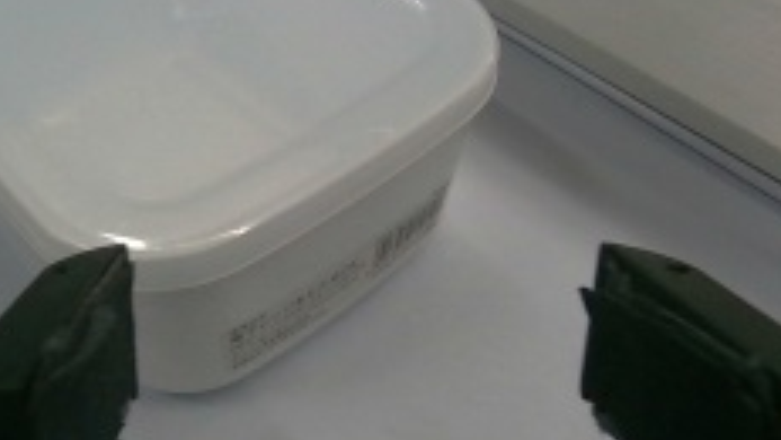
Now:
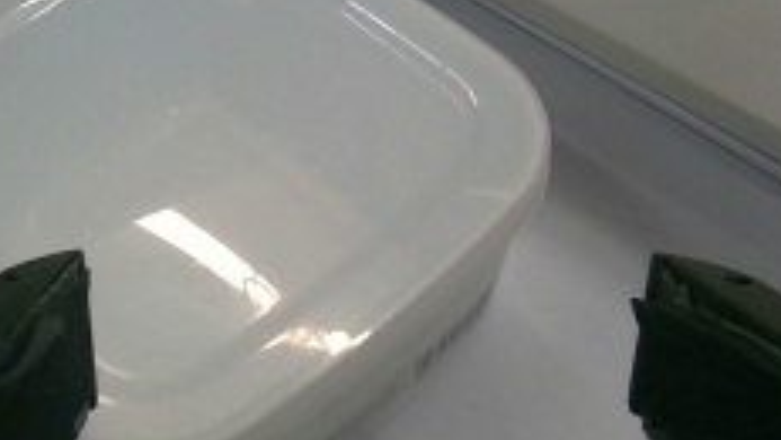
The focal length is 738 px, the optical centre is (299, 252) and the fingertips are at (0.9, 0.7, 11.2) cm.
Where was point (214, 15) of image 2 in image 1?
out of view
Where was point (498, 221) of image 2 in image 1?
[455, 102]
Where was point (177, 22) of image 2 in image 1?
out of view
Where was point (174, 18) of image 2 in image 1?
out of view
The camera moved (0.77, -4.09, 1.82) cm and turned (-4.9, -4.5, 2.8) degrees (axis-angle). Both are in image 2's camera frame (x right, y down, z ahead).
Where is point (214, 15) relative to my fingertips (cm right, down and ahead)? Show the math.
Match in image 1: out of view, so can't triangulate
Depth by eye ≈ 16.3 cm
Right of the camera = (x − centre x) × depth / focal length = (214 − 299) × 16.3 / 738 = -1.9 cm
Down from the camera = (y − centre y) × depth / focal length = (15 − 252) × 16.3 / 738 = -5.2 cm
Offset = (right, down, depth) − fingertips = (-1.9, -5.2, 16.3) − (0.9, 0.7, 11.2) = (-2.8, -5.9, 5.1) cm
Between the fingers? no
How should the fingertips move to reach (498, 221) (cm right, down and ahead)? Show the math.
Match in image 1: (455, 102)
Lens distortion: small
Corrected for the turn = (455, 102) rotated by (4.9, 4.5, -2.8) degrees = (511, 22)
Parallax in y = 22 − 221 = -199 px
Pixels from centre = 22 − 252 = -230 px
Depth = (focal length × move down − pixels from centre × move ahead) / parallax = (738 × (-4.09) − (-230) × 1.82) / (-199) = (-3018.42 − (-418.6)) / (-199) = -2599.82 / (-199) = 13.1 cm
Right of the camera = (x − centre x) × depth / focal length = (498 − 299) × 13.1 / 738 = 3.5 cm
Down from the camera = (y − centre y) × depth / focal length = (221 − 252) × 13.1 / 738 = -0.6 cm
Offset = (right, down, depth) − fingertips = (3.5, -0.6, 13.1) − (0.9, 0.7, 11.2) = (2.6, -1.3, 1.9) cm
Between the fingers? no
